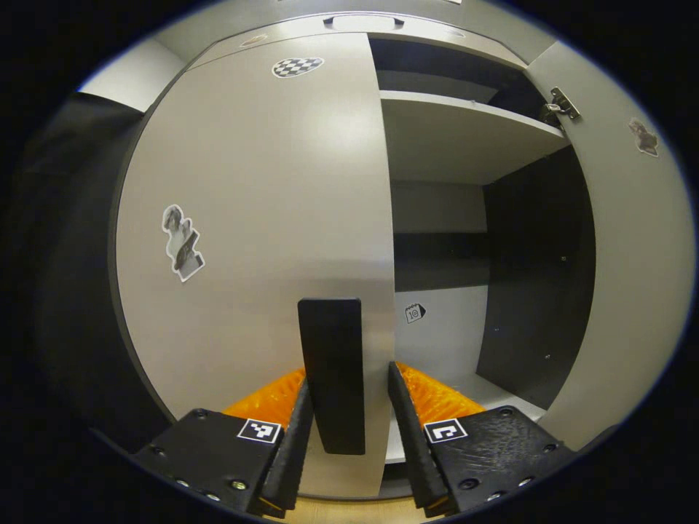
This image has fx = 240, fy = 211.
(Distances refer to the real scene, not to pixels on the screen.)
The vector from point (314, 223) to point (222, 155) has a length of 10.1 cm.
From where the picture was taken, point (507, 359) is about 31.1 cm away.
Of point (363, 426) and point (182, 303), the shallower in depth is point (363, 426).
